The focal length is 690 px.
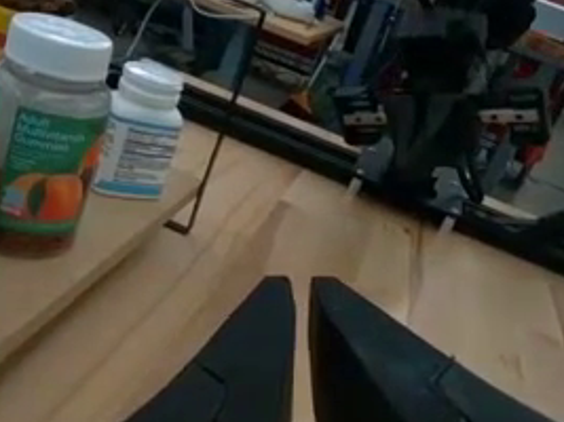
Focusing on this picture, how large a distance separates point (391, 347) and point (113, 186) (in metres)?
0.391

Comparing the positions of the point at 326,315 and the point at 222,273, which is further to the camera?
the point at 222,273

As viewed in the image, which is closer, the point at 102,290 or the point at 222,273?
the point at 102,290

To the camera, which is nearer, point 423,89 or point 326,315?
point 326,315

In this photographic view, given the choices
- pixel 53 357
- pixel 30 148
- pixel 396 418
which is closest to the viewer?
pixel 396 418

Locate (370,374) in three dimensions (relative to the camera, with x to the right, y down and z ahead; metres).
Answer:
(0.009, 0.018, 0.075)

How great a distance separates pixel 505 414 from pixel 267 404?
23 millimetres

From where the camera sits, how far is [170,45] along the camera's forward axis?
3.114 metres

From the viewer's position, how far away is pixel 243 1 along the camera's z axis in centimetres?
195.6

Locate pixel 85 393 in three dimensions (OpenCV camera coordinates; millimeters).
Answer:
(-100, 93, 343)

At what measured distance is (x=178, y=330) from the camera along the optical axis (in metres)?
0.418

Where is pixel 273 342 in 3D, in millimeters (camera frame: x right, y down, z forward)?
(-1, 16, 82)

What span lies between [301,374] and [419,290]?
19.9cm

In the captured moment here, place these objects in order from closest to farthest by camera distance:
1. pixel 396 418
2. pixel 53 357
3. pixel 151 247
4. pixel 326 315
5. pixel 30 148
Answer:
1. pixel 396 418
2. pixel 326 315
3. pixel 30 148
4. pixel 53 357
5. pixel 151 247

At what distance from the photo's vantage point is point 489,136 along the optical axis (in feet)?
1.893

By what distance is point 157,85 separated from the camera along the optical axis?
42.5 cm

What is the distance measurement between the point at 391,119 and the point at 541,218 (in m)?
0.276

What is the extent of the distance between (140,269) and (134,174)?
6.6cm

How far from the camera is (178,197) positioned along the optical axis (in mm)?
484

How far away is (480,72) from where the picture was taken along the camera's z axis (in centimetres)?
57.8

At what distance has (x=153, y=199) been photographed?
464 millimetres

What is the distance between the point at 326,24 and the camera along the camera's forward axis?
213.8 centimetres

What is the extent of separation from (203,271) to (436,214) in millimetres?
359
